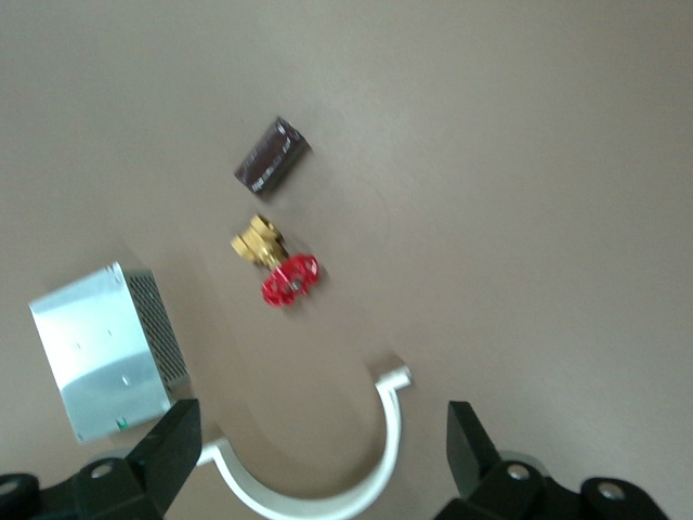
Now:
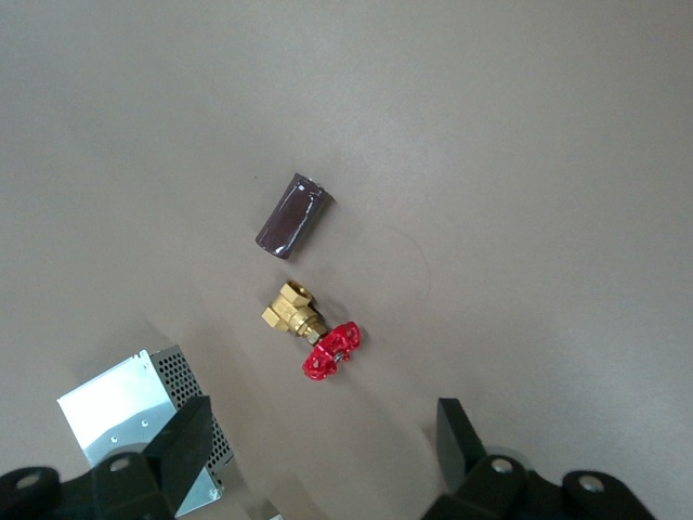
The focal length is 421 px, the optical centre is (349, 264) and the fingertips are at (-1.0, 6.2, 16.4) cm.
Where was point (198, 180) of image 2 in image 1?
[188, 117]
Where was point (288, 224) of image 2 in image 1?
[264, 161]
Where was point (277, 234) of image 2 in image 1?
[254, 169]
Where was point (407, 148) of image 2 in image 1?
[381, 108]
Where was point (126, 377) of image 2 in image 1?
[97, 289]
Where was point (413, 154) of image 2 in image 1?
[385, 113]
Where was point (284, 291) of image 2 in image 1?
[254, 223]
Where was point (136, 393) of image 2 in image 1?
[106, 307]
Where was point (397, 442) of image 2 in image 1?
[342, 375]
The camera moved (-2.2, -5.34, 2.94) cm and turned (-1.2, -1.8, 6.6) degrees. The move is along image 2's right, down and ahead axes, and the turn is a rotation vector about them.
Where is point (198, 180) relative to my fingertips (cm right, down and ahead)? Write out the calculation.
In image 1: (188, 117)
Lens distortion: small
With the camera's turn undone = (188, 117) rotated by (1.2, 1.8, -6.6) degrees = (186, 128)
Parallax in y = 128 - 180 = -52 px
Pixels from centre = 128 - 264 = -136 px
Depth = (focal length · move down - pixels from centre · move ahead) / parallax = (421 · (-5.34) - (-136) · 2.94) / (-52) = (-2248.14 - (-399.84)) / (-52) = -1848.3 / (-52) = 35.5 cm
Right of the camera ≈ -12.9 cm
Down from the camera ≈ -7.2 cm
From the fingertips = (right, down, depth) - fingertips = (-12.9, -7.2, 35.5) - (-1.0, 6.2, 16.4) = (-11.9, -13.4, 19.1) cm
Between the fingers? no
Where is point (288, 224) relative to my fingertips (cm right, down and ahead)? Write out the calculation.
In image 1: (264, 161)
Lens distortion: small
With the camera's turn undone = (264, 161) rotated by (1.2, 1.8, -6.6) degrees = (266, 162)
Parallax in y = 162 - 224 = -62 px
Pixels from centre = 162 - 264 = -102 px
Depth = (focal length · move down - pixels from centre · move ahead) / parallax = (421 · (-5.34) - (-102) · 2.94) / (-62) = (-2248.14 - (-299.88)) / (-62) = -1948.26 / (-62) = 31.4 cm
Right of the camera = (x - centre x) · depth / focal length = (288 - 349) · 31.4 / 421 = -4.5 cm
Down from the camera = (y - centre y) · depth / focal length = (224 - 264) · 31.4 / 421 = -3.0 cm
From the fingertips = (right, down, depth) - fingertips = (-4.5, -3.0, 31.4) - (-1.0, 6.2, 16.4) = (-3.5, -9.2, 15.0) cm
Between the fingers? no
